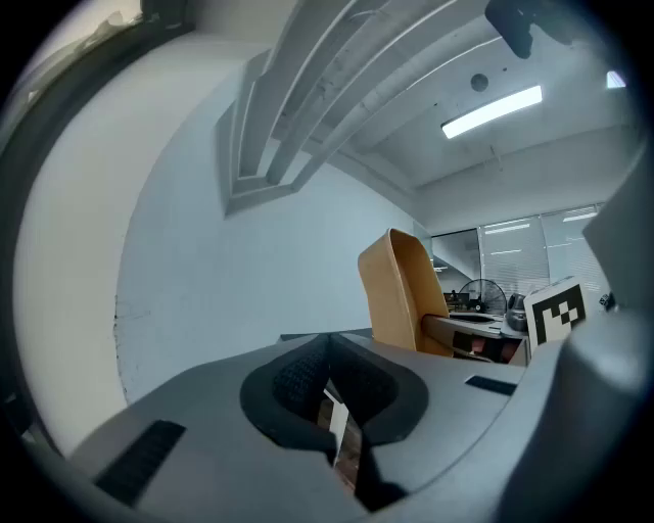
The estimated depth of the container at (399,291) from the camera is 0.4 ft.
The estimated depth of point (208,267) from the camera is 3.4 ft.
Relative to the camera, point (368,223) sits at a depth of 6.7 ft.
Comparing point (409,167) and point (337,216), the smaller distance from the camera belongs to point (337,216).
The depth of point (311,173) is 3.9 ft.
Weighing point (247,329) against point (421,199) for camera distance, the nearer is point (247,329).
